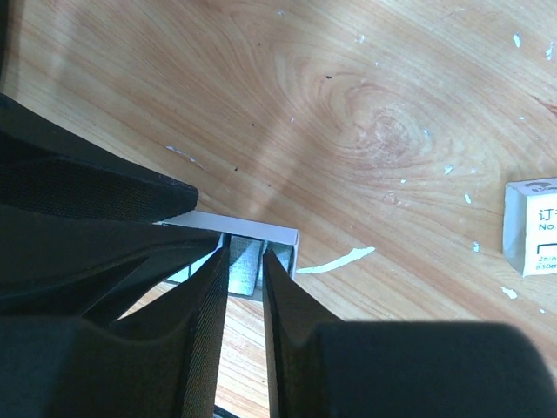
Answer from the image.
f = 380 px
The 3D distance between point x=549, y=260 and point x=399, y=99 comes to 0.075 meters.
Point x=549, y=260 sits 0.131 meters from the camera.
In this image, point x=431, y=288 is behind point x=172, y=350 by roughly 0.099 meters.
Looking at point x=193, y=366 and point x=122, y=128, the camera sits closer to point x=193, y=366.
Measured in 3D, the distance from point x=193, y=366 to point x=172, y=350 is 0.020 meters.
